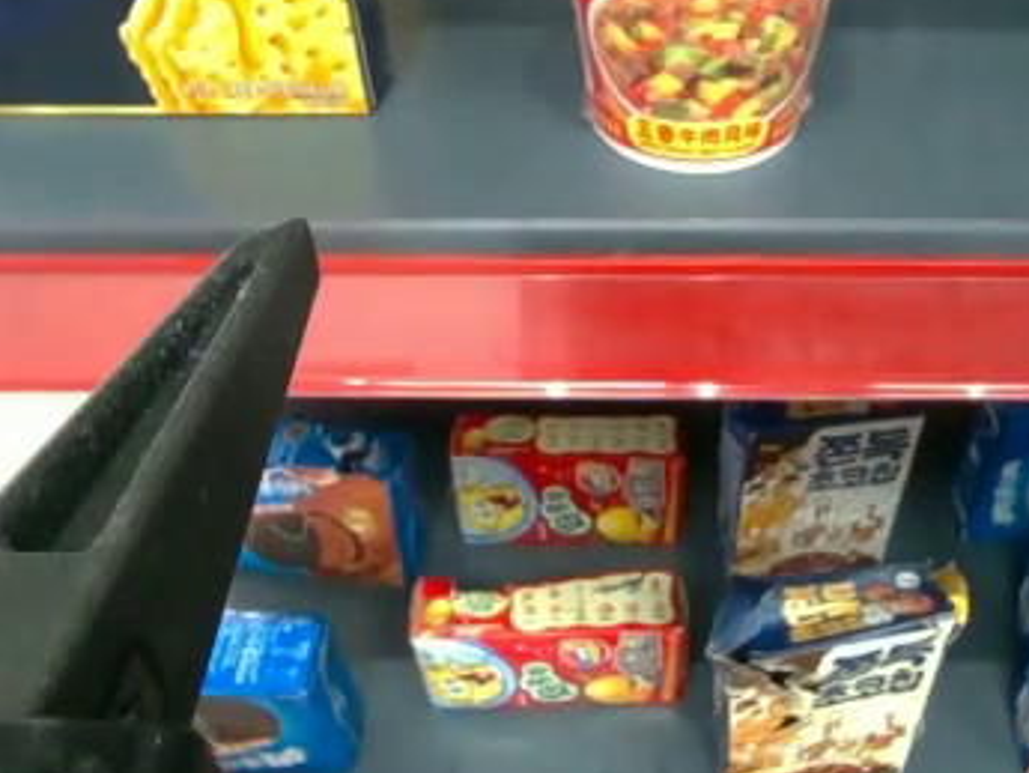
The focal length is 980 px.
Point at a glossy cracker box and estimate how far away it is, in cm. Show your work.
Location: (562, 479)
Edge pixels: (454, 477), (683, 481)
Apparent size = sqrt((683 - 454)^2 + (481 - 477)^2) = 229 px
Real size ≈ 14.9 cm
Depth = focal length * real size / apparent size = 980 * 14.9 / 229 = 63.8 cm
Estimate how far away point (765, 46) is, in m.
0.26
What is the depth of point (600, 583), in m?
0.55
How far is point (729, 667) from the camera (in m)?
0.45
